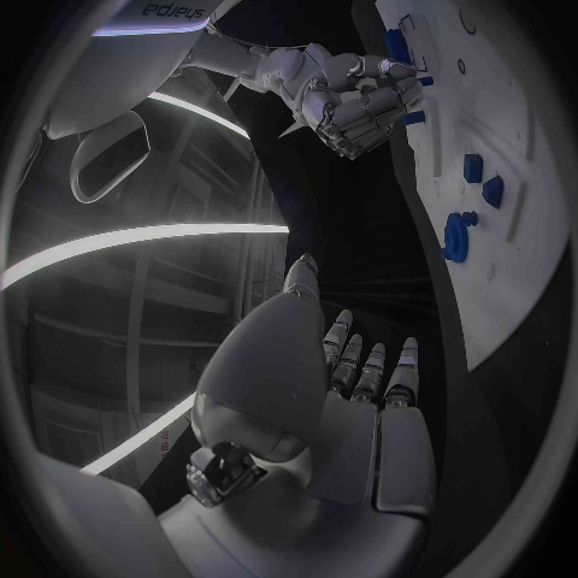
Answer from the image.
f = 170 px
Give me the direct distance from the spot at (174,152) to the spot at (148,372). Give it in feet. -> 8.6 ft
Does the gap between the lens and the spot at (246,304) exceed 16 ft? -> no
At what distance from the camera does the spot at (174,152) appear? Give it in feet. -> 5.9 ft
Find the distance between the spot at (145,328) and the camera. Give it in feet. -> 5.4 ft
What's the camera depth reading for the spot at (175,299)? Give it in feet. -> 5.3 ft
